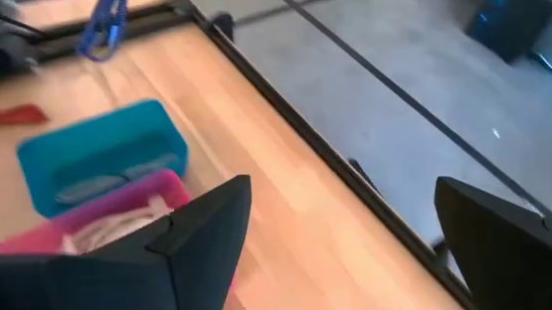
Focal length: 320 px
tool tip to the pink bin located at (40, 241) along axis - 21.5 centimeters.
horizontal and vertical end effector correction for the pink bin - 34.0 centimeters to the left and 19.9 centimeters down.
